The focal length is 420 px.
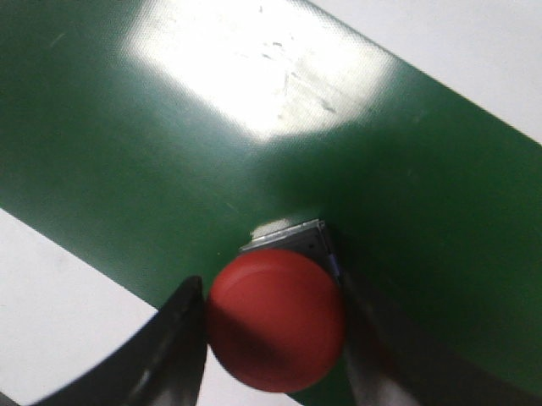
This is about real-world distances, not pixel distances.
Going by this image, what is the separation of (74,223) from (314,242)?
11.7 cm

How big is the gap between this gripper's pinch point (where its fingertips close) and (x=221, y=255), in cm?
7.3

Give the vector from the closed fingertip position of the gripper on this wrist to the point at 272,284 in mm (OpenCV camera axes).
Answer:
(-2, -10, -16)

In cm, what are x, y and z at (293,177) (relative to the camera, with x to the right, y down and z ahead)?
(1.1, -0.7, 18.0)

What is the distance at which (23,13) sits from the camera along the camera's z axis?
0.185 metres

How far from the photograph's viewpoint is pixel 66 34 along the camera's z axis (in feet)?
0.603

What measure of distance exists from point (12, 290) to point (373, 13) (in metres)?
0.284

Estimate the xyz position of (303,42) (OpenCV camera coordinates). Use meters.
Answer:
(0.015, -0.063, 0.174)

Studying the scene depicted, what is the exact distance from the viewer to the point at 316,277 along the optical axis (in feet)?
0.338

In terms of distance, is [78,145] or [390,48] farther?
[390,48]

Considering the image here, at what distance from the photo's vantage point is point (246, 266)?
103 millimetres

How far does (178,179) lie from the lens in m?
0.184

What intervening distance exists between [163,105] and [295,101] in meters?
0.057

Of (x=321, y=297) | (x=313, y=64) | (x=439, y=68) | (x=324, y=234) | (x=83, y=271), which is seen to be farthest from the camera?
(x=83, y=271)

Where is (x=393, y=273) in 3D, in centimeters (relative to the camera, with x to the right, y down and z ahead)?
(5.4, 3.4, 18.0)

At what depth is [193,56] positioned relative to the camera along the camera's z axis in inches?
7.04

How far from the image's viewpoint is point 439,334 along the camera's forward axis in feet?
0.591

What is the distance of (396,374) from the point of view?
0.226 feet

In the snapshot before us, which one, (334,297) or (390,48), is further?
(390,48)

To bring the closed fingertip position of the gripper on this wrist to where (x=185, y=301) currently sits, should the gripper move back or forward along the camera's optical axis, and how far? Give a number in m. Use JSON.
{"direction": "back", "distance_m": 0.020}

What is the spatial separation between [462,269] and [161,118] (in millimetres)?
144

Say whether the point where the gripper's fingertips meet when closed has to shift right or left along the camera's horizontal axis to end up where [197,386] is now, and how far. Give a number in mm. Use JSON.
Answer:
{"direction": "left", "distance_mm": 20}

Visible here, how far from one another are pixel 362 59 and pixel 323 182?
53 millimetres

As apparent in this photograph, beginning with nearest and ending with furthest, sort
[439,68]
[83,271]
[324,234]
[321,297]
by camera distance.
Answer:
[321,297] < [324,234] < [439,68] < [83,271]

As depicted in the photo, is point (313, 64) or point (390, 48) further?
point (390, 48)

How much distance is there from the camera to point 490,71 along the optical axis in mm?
236
